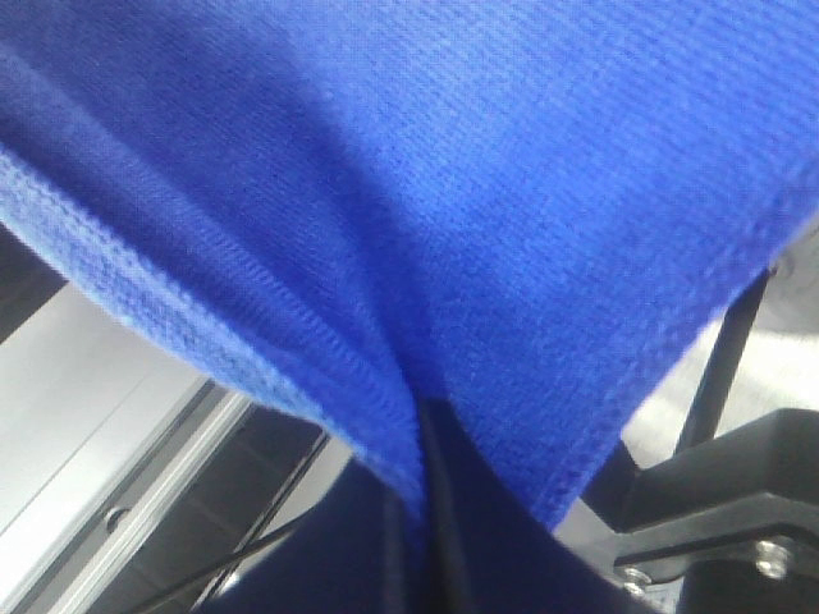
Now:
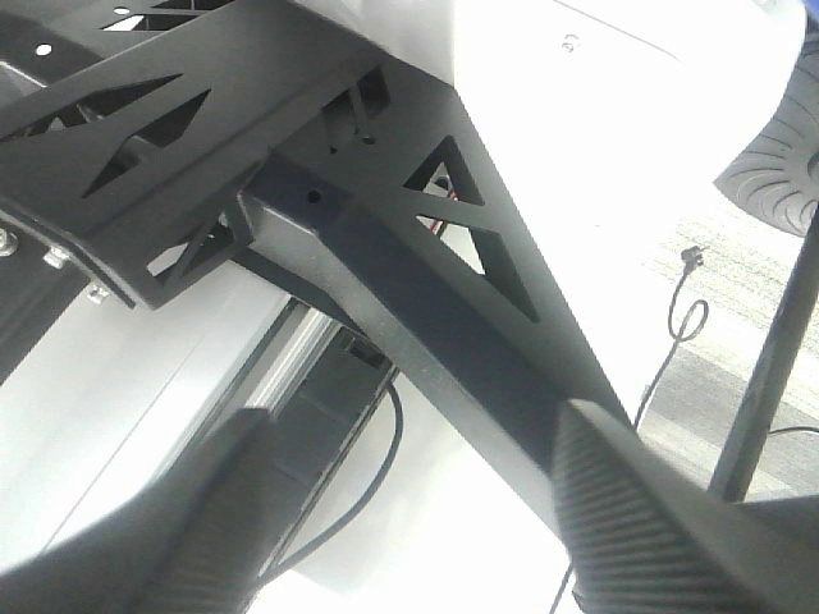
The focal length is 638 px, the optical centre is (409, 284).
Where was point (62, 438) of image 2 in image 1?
[33, 424]
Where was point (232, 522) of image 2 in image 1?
on the gripper
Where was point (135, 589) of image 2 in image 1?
on the gripper
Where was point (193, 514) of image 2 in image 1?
on the gripper
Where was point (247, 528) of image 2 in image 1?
on the gripper
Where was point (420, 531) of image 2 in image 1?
hidden
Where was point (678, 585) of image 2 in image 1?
on the gripper
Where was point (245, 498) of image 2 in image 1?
on the gripper
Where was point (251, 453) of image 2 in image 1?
on the gripper
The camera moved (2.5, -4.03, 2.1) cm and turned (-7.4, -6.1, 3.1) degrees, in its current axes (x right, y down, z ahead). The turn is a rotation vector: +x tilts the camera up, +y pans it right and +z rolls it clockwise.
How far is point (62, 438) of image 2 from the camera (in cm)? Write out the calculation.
Match in image 1: (33, 424)
Lens distortion: small
Without the rotation = (33, 424) rotated by (7.4, 6.1, -3.1) degrees = (131, 351)
Parallax in y = 351 - 438 = -87 px
Pixels from centre = 351 - 284 = 67 px
Depth = (focal length * move down - pixels from centre * move ahead) / parallax = (638 * (-4.03) - 67 * 2.1) / (-87) = (-2571.14 - 140.7) / (-87) = -2711.84 / (-87) = 31.2 cm
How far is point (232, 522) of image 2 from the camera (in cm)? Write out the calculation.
Match in image 1: it moves with the camera, so can't triangulate
Depth ~ 9.6 cm
